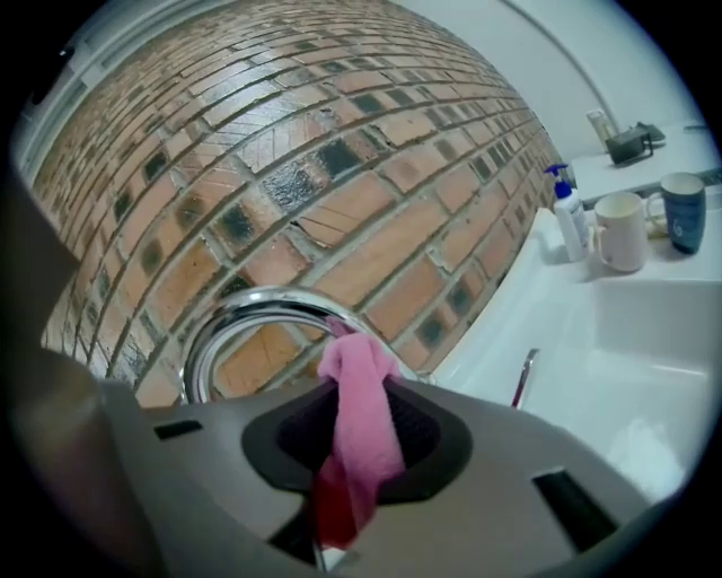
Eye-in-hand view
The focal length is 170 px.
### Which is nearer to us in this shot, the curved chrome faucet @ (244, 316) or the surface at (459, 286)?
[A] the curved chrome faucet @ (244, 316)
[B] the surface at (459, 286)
[A]

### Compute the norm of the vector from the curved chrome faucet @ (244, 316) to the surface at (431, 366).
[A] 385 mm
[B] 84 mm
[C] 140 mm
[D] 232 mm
[D]

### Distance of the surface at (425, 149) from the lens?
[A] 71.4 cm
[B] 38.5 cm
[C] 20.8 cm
[C]

